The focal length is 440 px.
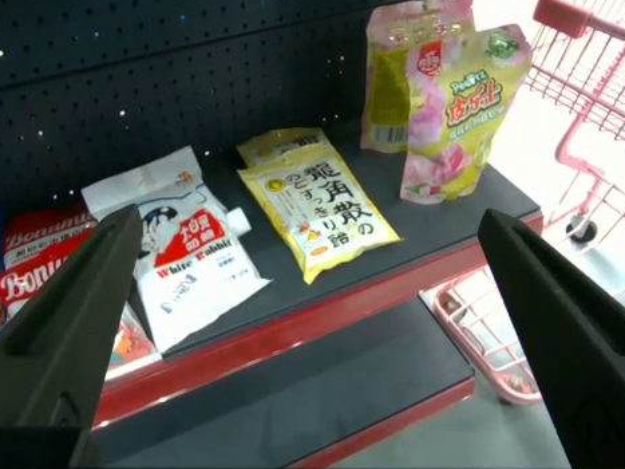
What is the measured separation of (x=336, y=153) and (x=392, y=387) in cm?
46.6

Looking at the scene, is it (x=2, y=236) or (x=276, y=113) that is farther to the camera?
(x=276, y=113)

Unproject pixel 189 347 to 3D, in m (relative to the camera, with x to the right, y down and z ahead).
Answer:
(-0.127, 0.116, 0.440)

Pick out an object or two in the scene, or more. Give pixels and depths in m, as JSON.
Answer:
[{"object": "white bag", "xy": [181, 248], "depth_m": 0.476}, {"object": "pink pouch", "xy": [455, 114], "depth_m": 0.523}, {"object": "yellow bag", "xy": [321, 215], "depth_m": 0.536}]

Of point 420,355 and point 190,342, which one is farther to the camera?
point 420,355

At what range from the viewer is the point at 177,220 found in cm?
49.4

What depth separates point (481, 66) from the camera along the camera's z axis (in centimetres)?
51.8

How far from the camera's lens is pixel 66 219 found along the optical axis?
530 mm

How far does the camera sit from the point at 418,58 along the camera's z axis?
19.13 inches

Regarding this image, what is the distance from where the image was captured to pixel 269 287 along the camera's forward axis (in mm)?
490

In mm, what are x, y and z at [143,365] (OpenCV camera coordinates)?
(-168, 130, 422)

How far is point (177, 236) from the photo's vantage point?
482 millimetres

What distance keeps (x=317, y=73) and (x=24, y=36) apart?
14.37 inches

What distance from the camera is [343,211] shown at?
548mm

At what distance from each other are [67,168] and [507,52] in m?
0.555

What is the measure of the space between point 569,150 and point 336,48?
24.10 inches

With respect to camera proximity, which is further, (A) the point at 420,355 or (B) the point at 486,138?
(A) the point at 420,355

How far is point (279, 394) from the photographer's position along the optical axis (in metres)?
0.804
